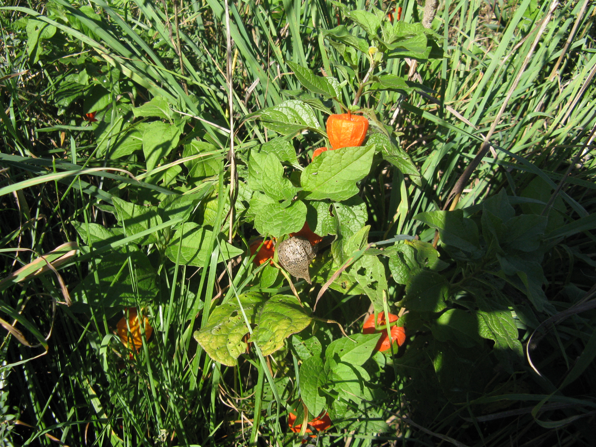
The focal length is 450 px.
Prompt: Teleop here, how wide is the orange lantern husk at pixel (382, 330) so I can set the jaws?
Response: ~0.042 m.

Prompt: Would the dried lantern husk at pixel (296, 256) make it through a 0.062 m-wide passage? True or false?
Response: True.

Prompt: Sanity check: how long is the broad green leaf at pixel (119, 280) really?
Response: ~0.084 m.

